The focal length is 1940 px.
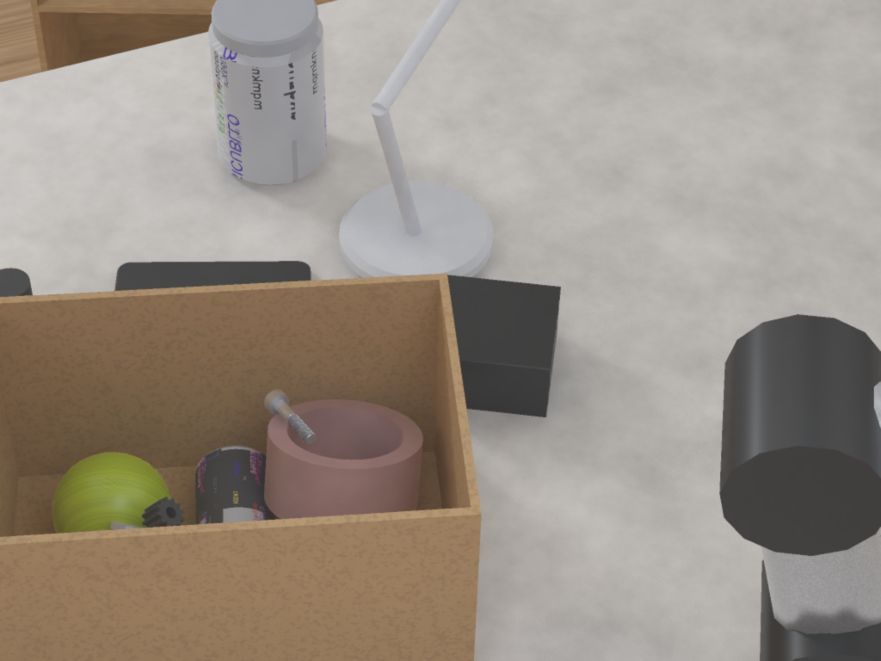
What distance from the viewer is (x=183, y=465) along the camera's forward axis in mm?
1347

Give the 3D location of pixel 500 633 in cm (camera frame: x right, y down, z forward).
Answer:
(3.9, 19.7, 125.7)

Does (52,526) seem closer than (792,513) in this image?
No

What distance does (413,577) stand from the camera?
1145mm

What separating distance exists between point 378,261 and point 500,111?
228 millimetres

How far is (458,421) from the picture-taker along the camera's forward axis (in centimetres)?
116.3

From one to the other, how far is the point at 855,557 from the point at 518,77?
0.754m

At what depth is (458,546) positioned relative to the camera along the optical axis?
112.8cm

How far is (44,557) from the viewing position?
109.8 centimetres

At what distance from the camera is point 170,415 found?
131.0 centimetres

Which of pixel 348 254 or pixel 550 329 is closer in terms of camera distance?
pixel 550 329

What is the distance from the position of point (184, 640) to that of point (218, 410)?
19.6 centimetres

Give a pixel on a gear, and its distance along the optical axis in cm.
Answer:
(163, 514), 120.6 cm

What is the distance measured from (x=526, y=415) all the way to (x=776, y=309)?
8.80 inches

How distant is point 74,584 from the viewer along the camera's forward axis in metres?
1.118

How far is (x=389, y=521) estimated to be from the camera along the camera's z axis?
1105mm

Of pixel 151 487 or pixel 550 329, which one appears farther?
pixel 550 329

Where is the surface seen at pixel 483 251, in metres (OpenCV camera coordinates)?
(0.033, -0.060, 1.490)
